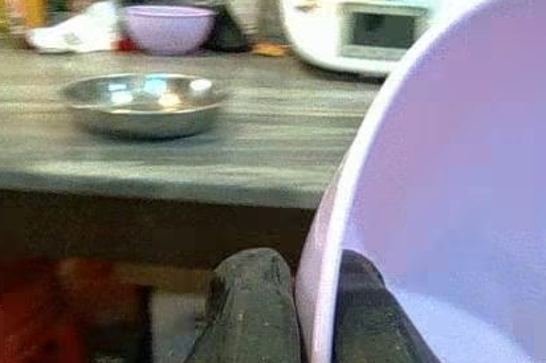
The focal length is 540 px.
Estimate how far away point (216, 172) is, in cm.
40.1
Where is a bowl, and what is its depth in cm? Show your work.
Location: (164, 31)
Opposite edges: (127, 30), (210, 30)
Apparent size = 210 − 127 = 83 px
Actual size ≈ 13.3 cm
Distance = focal length × actual size ÷ apparent size = 540 × 13.3 ÷ 83 = 86.5 cm
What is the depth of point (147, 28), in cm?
82.7
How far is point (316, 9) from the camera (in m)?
0.744
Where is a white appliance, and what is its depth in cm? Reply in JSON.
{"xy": [359, 4], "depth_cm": 74.3}
